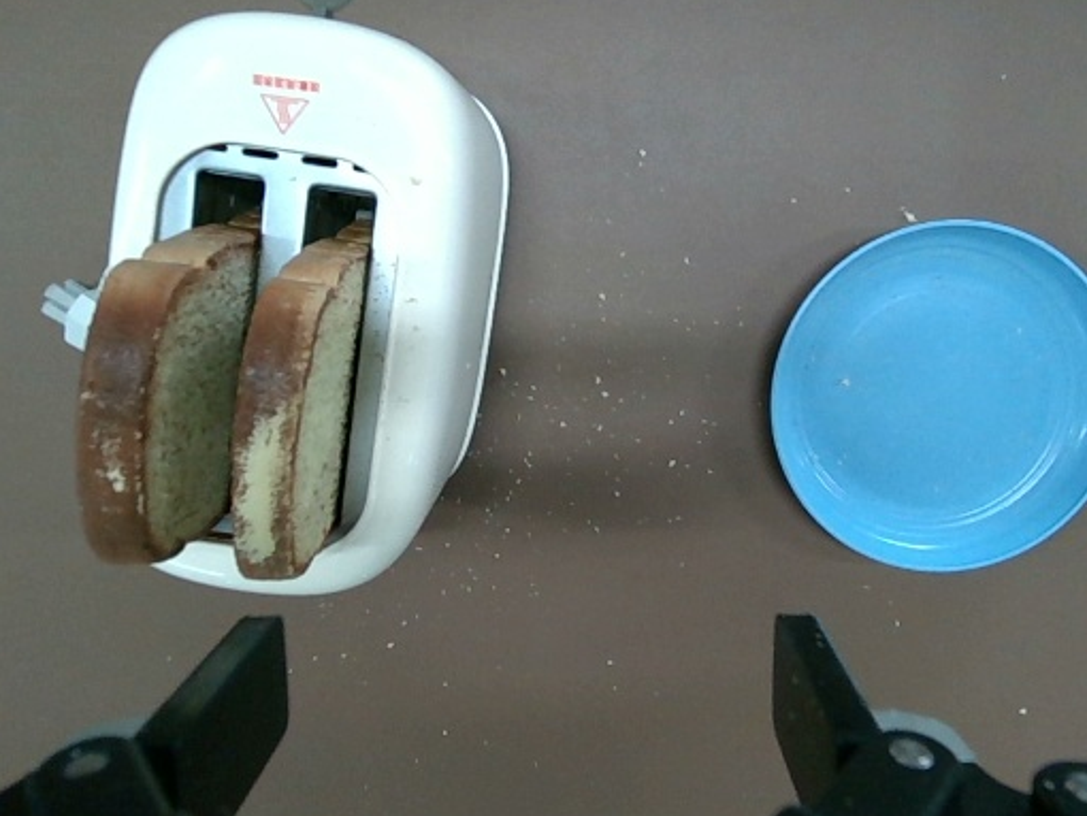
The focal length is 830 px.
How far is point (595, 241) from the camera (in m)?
0.465
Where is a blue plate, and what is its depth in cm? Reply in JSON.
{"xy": [949, 384], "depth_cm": 47.2}
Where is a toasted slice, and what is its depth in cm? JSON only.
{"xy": [167, 331], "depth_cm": 24.1}
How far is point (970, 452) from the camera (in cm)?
47.7
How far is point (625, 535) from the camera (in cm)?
48.5
